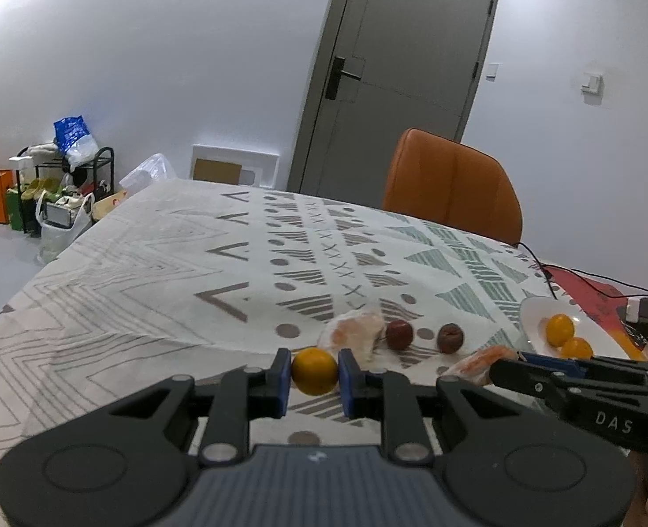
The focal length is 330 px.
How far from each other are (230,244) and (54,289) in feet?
0.61

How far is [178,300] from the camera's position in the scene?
0.24 metres

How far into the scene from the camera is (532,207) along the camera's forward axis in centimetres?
114.4

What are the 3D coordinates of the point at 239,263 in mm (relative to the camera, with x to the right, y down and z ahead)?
(-81, -1, 307)

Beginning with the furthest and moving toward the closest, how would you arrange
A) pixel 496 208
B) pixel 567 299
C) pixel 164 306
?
pixel 496 208
pixel 567 299
pixel 164 306

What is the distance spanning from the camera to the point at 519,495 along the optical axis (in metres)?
0.04

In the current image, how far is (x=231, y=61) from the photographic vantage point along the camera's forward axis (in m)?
1.36

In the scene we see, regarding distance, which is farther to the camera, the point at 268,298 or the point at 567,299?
the point at 567,299

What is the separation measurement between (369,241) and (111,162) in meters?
1.69

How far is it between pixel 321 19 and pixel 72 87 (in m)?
1.41

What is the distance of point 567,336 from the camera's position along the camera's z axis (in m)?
0.29

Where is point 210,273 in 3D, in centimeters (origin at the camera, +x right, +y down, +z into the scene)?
(-10.0, 0.8, 27.9)

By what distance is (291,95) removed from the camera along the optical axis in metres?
1.50

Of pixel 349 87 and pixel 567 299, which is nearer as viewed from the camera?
pixel 567 299

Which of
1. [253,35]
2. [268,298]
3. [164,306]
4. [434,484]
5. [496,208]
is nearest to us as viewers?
[434,484]

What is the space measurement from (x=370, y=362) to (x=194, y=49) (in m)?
1.71

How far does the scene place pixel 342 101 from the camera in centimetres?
153.8

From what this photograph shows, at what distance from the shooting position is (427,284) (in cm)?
36.0

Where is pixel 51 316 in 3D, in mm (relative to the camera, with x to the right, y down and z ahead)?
(-204, 37, 180)

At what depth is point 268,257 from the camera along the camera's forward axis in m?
0.33

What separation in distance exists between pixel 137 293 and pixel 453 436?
9.62 inches

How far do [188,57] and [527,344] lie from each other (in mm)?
1766

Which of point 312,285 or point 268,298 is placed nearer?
point 268,298
